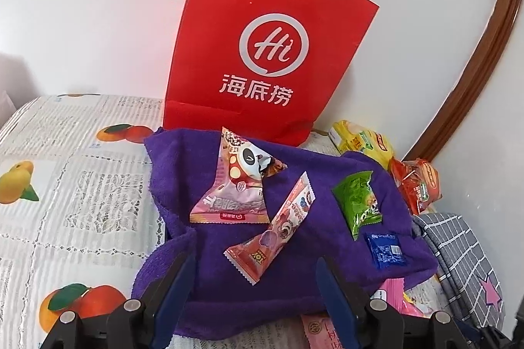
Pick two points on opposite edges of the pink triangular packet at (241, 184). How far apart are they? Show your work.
Real size ~ 8.0 cm
Edge pixels: (227, 223), (256, 147)
Apparent size = sqrt((256 - 227)**2 + (223 - 147)**2) = 81 px
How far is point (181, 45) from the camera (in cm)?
21.8
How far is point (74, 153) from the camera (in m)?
0.22
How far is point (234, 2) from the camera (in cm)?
18.8
